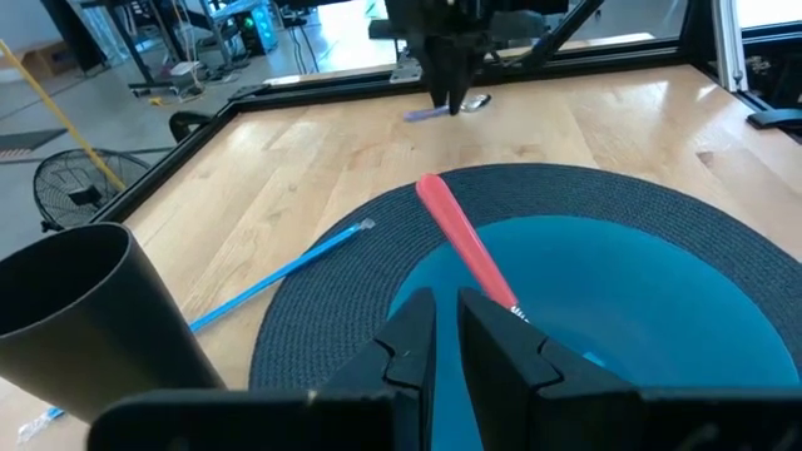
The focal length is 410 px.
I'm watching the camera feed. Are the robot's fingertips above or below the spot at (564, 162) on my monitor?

Below

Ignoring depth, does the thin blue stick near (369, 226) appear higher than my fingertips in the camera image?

Yes

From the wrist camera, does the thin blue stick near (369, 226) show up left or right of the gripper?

Left

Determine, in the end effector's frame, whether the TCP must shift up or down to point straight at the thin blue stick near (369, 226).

Down

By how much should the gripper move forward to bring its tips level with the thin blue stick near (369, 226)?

26.3 cm

